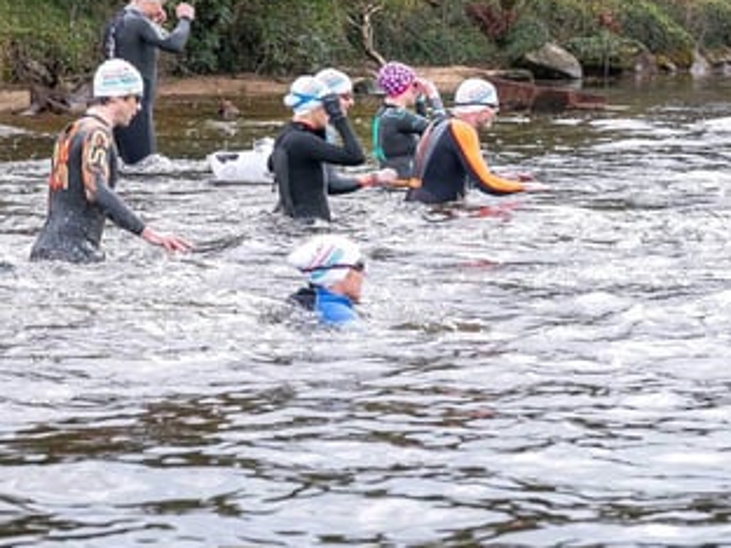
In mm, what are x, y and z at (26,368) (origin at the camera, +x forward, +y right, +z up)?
(11617, -1830, -518)

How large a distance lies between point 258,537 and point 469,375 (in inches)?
143

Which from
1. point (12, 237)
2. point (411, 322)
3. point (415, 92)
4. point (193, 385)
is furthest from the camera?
point (415, 92)

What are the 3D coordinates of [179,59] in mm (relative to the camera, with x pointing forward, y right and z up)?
(39406, -3406, 3933)

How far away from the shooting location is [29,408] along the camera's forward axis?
10.6m

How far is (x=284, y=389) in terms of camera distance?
11228 mm

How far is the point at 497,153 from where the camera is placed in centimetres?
2711

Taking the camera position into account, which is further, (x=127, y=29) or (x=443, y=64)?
(x=443, y=64)

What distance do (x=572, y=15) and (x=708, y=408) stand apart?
39.9 m

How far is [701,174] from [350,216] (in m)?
6.19

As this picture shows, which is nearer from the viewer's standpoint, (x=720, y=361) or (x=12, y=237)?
(x=720, y=361)

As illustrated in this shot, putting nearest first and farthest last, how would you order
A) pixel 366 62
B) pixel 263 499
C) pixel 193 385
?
pixel 263 499
pixel 193 385
pixel 366 62

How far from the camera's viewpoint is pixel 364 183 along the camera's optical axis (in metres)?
19.0

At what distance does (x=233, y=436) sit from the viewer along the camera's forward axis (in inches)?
395

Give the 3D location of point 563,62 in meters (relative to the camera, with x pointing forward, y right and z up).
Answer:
(46.23, 4.19, 4.50)

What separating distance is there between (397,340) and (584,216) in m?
7.08

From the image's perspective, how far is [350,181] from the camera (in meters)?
18.9

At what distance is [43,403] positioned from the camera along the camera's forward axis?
35.1 ft

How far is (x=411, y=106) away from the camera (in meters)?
21.8

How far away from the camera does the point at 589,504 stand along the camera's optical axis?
895 centimetres

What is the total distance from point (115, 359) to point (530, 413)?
2.51 meters

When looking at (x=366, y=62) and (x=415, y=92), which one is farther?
(x=366, y=62)

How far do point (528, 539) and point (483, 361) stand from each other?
3.85 m
